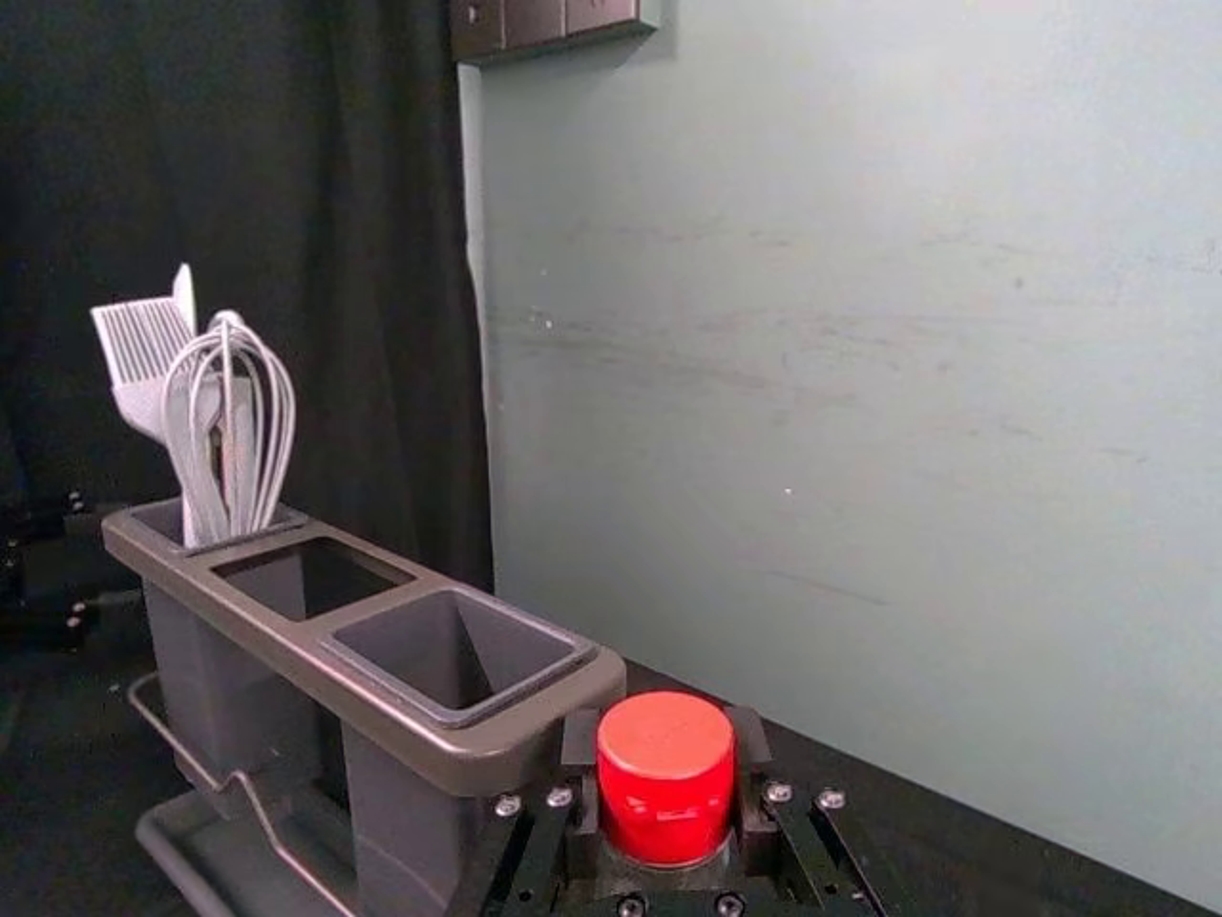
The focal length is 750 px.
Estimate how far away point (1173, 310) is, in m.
0.525
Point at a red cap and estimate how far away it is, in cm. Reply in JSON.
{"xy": [665, 765], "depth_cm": 12.5}
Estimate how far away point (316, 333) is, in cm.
86.1
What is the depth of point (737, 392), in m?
0.762
